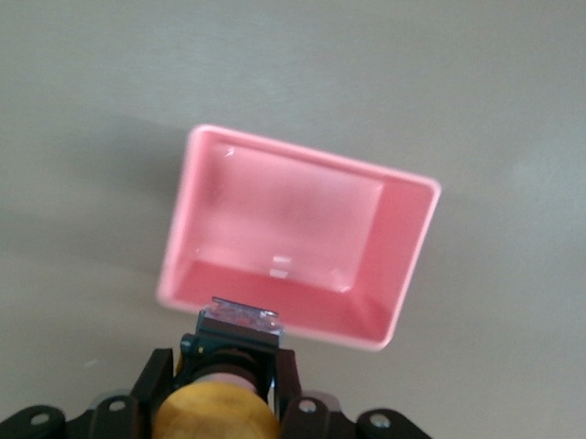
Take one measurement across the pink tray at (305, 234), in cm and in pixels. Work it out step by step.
Actual size ≈ 14.6 cm
Opposite edges: (174, 213), (413, 264)
Apparent size = √((413 - 174)² + (264 - 213)²) = 244 px
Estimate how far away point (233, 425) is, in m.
0.113
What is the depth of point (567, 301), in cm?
32.8
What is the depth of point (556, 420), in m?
0.353
